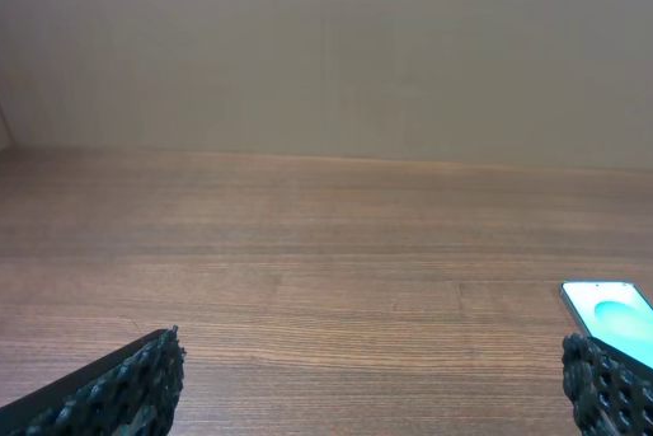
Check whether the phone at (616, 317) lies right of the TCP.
yep
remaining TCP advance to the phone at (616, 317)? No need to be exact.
about 20 cm
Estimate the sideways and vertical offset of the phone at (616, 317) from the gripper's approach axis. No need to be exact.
20 cm to the right / 16 cm down
